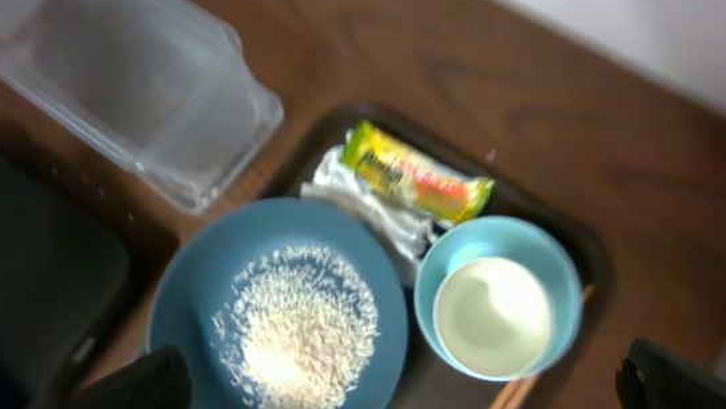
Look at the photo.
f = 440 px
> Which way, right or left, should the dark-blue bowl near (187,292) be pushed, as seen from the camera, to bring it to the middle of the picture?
right
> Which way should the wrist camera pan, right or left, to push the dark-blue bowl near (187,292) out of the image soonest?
right
